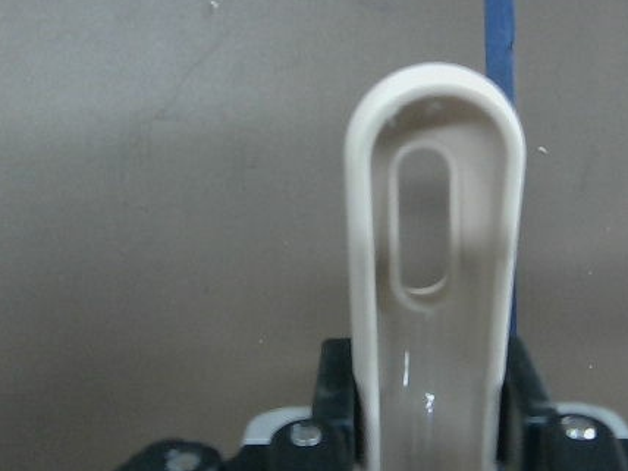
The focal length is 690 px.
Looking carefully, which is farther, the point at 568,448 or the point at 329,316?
the point at 329,316

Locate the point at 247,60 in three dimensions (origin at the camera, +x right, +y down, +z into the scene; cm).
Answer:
(-2.2, -5.9, 23.1)

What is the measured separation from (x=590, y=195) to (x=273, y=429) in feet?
0.547

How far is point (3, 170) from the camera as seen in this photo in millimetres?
235

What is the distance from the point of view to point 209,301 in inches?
9.47

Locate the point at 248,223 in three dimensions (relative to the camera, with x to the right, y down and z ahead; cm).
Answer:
(-2.2, -0.4, 23.7)

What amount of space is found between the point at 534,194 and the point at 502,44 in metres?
0.054

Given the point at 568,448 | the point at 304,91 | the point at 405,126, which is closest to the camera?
the point at 568,448

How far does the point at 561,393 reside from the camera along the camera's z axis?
24.6cm

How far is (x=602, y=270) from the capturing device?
240mm

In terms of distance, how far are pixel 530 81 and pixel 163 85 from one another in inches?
4.94

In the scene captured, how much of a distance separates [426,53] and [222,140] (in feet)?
0.248

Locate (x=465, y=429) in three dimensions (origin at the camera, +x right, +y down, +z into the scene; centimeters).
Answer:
(3.4, 4.3, 15.3)

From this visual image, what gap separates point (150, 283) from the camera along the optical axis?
24.0 cm

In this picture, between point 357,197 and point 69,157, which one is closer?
point 357,197

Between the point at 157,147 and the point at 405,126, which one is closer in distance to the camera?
the point at 405,126

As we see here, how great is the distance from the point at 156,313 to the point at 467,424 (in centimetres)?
12.6

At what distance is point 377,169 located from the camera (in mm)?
133

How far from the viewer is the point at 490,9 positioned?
0.229 metres

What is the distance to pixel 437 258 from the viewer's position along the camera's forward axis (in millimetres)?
239

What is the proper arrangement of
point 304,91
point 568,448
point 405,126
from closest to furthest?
point 568,448 → point 405,126 → point 304,91

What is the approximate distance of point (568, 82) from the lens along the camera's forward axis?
232 millimetres

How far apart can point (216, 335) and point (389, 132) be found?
5.33 inches
